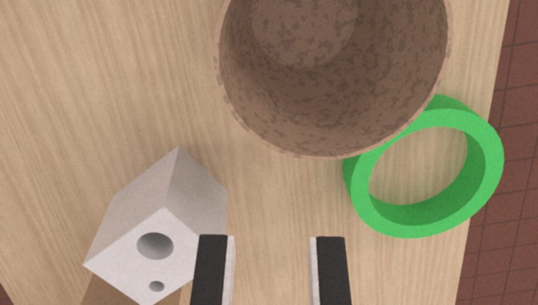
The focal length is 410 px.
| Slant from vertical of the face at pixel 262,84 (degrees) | 13 |
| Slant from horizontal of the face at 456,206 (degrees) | 89 |
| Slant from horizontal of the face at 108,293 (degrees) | 90 |
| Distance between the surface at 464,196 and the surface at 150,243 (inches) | 8 |
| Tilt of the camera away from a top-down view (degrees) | 30 |
